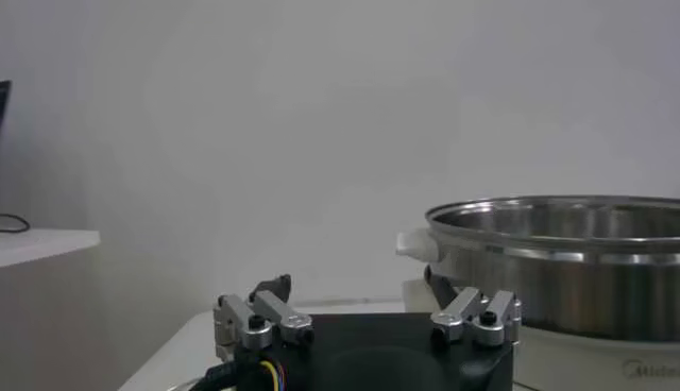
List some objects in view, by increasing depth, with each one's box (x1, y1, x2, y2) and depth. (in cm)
stainless steel pot: [397, 196, 680, 341], 24.5 cm
white electric cooker base: [403, 279, 680, 391], 27.2 cm
white shelf: [0, 230, 100, 268], 41.8 cm

